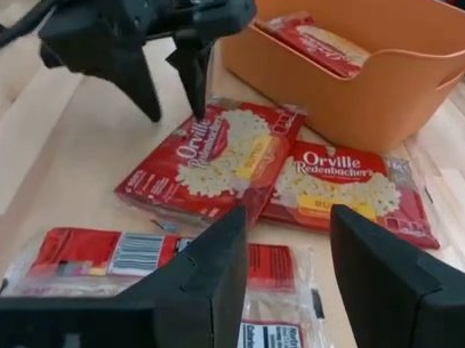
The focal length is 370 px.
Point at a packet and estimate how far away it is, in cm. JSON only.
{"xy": [330, 175], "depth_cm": 31.8}
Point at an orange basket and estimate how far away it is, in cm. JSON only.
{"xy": [424, 38], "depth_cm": 43.1}
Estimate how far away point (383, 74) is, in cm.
30.1
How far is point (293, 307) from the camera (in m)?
0.22
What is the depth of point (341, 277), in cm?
9.6
